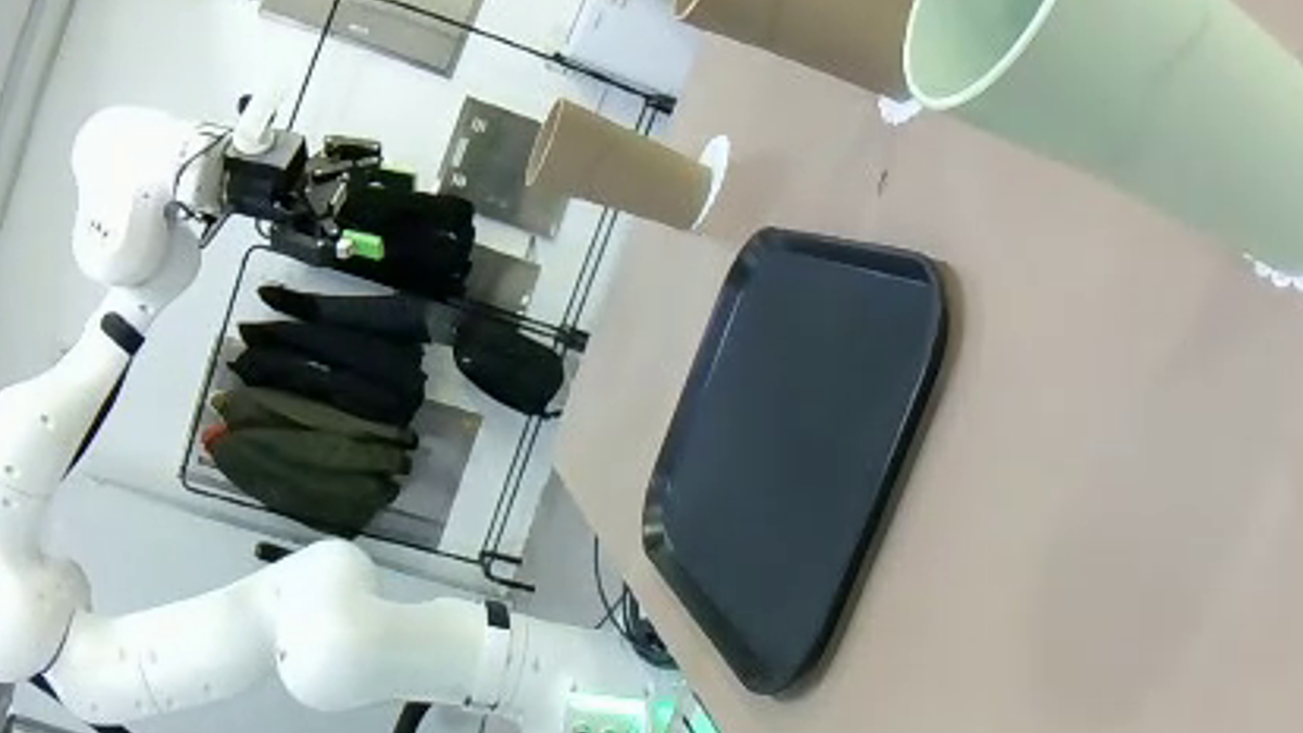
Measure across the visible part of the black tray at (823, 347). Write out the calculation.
Real size ~ 26.2 cm
Opposite edges: (715, 639), (862, 247)
Apparent size = sqrt((862 - 715)**2 + (639 - 247)**2) = 419 px
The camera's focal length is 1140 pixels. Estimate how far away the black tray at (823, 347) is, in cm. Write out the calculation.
Depth = focal length * real size / apparent size = 1140 * 26.2 / 419 = 71.3 cm
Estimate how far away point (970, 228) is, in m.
0.586
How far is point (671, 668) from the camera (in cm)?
113.7
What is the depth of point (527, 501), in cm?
464.0
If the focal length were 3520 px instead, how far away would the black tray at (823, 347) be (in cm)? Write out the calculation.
Depth = focal length * real size / apparent size = 3520 * 26.2 / 419 = 220.1 cm
